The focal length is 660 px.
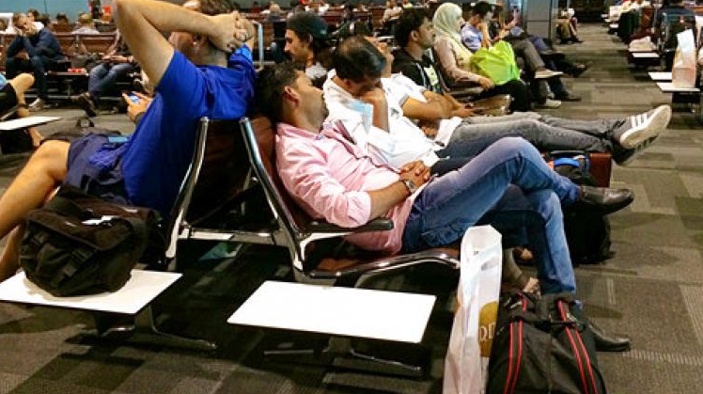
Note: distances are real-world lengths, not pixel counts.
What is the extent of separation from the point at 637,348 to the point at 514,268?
1.67ft

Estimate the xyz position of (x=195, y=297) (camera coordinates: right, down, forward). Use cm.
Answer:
(-67, 43, 282)

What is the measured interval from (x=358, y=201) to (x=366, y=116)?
21.9 inches

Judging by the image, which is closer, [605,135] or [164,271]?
[164,271]

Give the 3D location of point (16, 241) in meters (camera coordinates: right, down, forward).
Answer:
(-1.29, 0.17, 2.53)

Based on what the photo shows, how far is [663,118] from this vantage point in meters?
3.30

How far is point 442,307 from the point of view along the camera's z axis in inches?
103

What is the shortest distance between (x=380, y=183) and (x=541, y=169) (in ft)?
1.85

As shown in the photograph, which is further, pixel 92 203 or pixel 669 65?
pixel 669 65

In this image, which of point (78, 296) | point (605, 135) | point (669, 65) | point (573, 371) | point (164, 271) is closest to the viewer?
point (573, 371)

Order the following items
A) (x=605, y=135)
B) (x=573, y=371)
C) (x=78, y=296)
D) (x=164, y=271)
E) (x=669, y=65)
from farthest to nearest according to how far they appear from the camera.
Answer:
(x=669, y=65), (x=605, y=135), (x=164, y=271), (x=78, y=296), (x=573, y=371)

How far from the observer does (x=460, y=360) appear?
1.76 metres

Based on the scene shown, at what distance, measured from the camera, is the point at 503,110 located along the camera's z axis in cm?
468

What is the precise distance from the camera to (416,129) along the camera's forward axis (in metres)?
3.11

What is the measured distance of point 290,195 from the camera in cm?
227

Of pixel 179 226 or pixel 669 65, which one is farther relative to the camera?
pixel 669 65

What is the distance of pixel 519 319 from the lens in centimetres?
190

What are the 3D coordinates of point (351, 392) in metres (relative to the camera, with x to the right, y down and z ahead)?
(0.00, 0.63, 2.10)

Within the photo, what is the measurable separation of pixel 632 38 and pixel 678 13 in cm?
227

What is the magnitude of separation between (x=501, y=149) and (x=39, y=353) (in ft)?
5.98

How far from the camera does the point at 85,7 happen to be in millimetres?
20391

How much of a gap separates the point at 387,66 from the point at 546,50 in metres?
5.21

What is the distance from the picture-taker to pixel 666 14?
8714 millimetres
